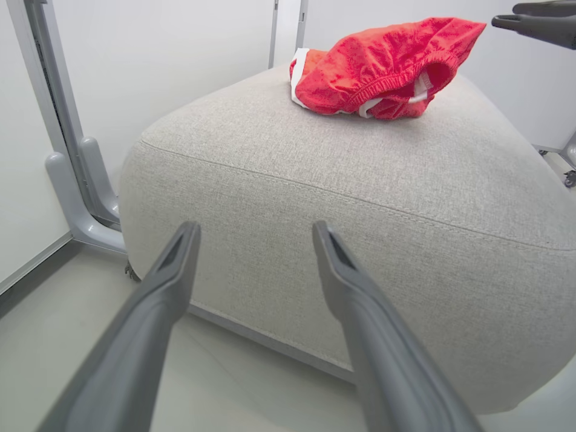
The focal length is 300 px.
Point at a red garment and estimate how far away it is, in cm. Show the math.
Location: (377, 77)
Edge pixels: (382, 28), (399, 117)
Size in pixels = √((399 - 382)² + (117 - 28)²) = 91 px
Physical size ≈ 10.2 cm
Depth = focal length · physical size / size in pixels = 300 · 10.2 / 91 = 33.6 cm
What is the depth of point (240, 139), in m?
0.338
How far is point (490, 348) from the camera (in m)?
0.258
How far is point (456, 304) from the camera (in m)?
0.254
